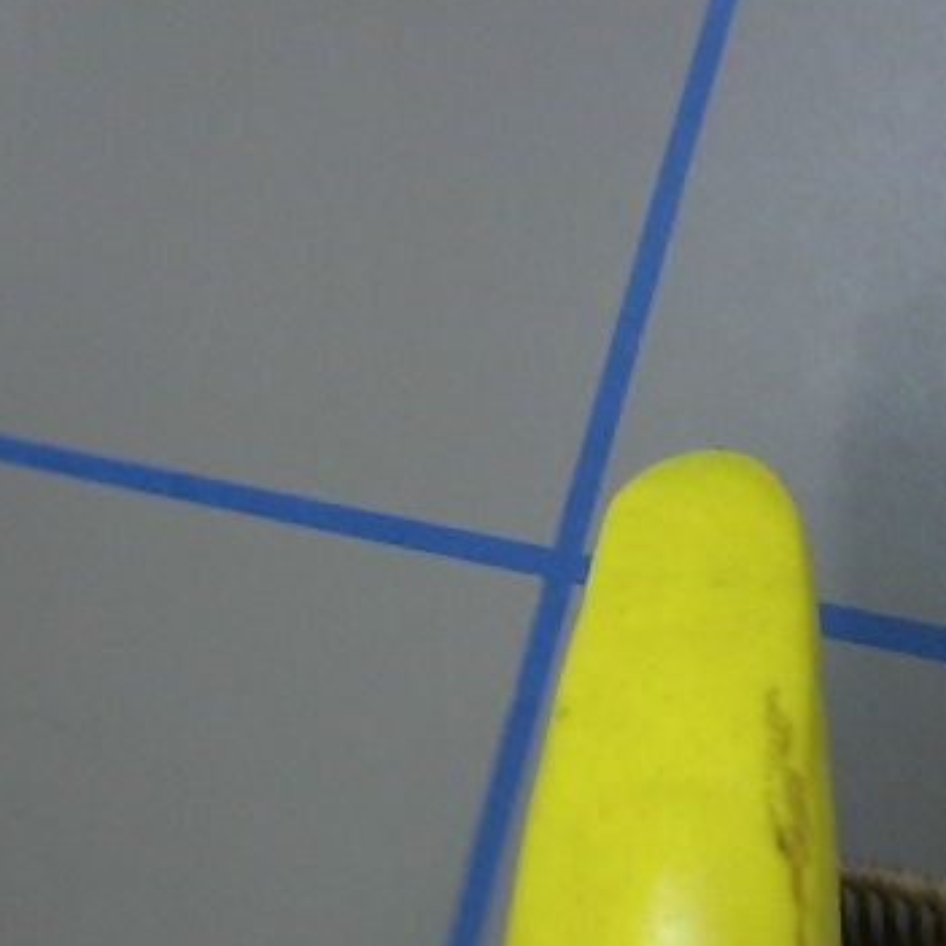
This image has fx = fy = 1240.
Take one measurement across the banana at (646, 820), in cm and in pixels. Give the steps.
Actual size ≈ 3.9 cm
Edges: (526, 820), (834, 820)
Size in the image = 834 - 526 = 308 px
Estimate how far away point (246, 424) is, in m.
0.433
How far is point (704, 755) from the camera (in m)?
0.150
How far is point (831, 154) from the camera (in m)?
0.401
